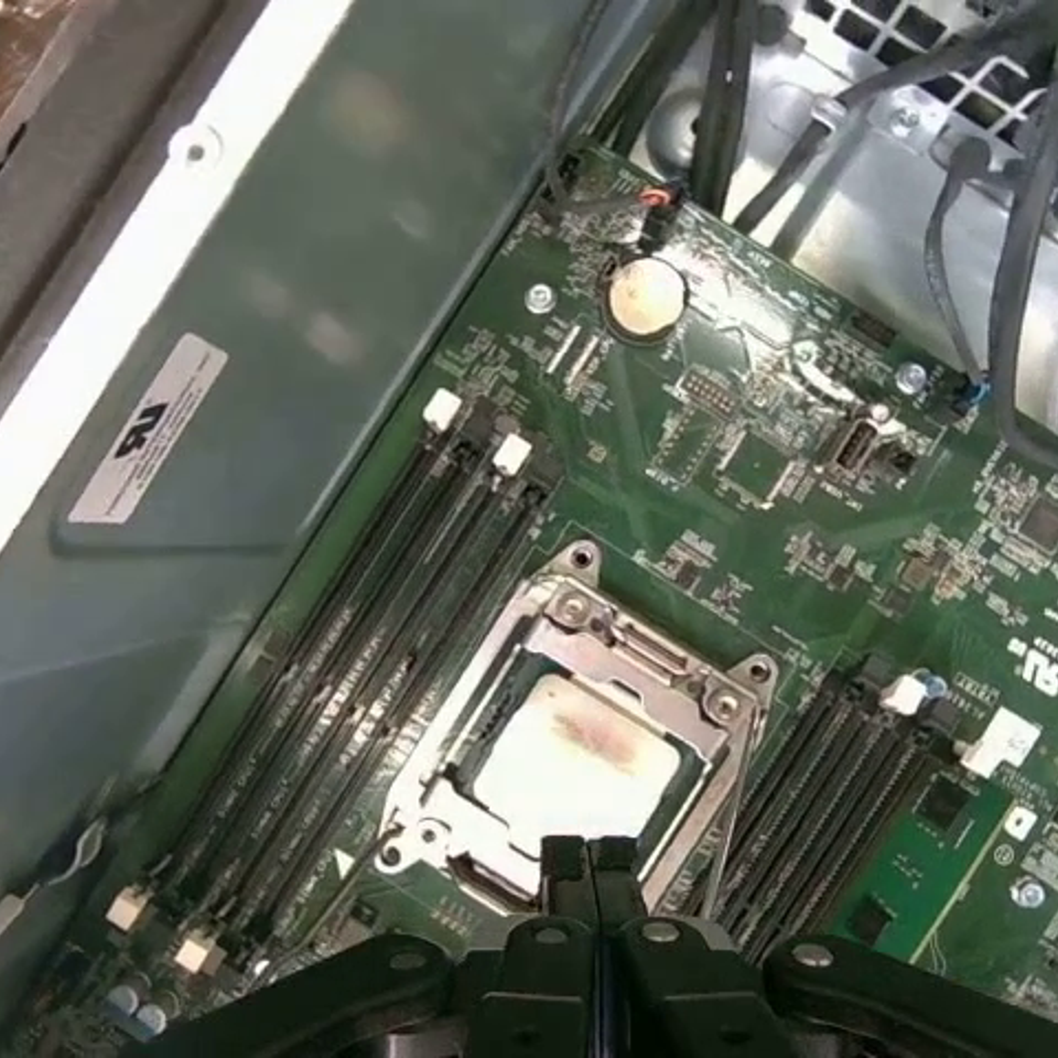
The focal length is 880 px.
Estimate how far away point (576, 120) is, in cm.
22.9
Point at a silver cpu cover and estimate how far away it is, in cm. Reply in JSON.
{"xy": [583, 726], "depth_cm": 22.3}
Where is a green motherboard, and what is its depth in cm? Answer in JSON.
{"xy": [779, 486], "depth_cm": 23.2}
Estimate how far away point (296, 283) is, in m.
0.135
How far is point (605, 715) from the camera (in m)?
0.223
